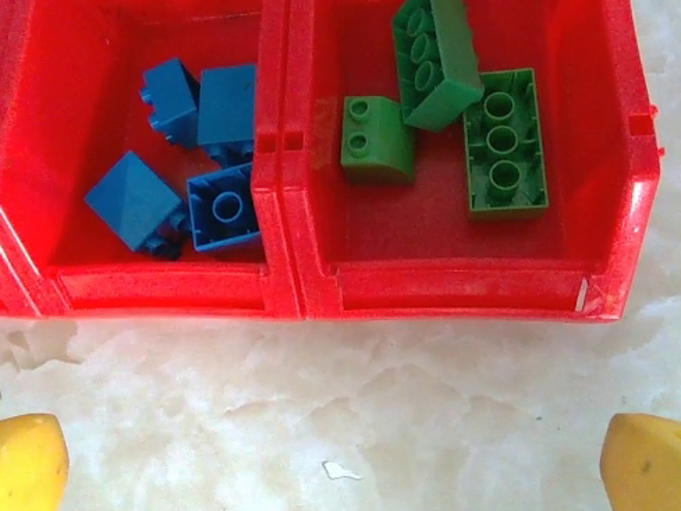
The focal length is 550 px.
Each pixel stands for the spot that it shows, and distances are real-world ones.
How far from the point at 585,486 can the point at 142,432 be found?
0.639 ft

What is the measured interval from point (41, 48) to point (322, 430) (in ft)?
0.674

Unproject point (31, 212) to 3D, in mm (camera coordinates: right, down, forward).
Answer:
(-128, -18, 222)

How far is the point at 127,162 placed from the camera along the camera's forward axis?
0.817 feet

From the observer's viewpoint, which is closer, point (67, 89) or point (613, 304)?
point (613, 304)

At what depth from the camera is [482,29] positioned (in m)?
0.268

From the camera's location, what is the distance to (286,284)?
0.700 feet

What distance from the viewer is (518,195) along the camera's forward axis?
0.765 feet

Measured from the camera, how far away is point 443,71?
0.719 feet

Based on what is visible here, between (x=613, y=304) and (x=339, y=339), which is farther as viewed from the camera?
(x=339, y=339)

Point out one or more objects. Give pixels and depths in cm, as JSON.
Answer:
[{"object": "red tray", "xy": [457, 290], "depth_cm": 20.8}]

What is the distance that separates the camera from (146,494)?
0.251 metres

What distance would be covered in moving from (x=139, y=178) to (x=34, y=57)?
6.5 cm

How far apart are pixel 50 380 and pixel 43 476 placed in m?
0.209

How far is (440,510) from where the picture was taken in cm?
23.0

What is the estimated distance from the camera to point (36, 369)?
10.77 inches

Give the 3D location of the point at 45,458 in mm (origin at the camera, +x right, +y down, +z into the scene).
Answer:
(-48, 33, 88)

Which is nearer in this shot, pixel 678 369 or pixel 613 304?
pixel 613 304
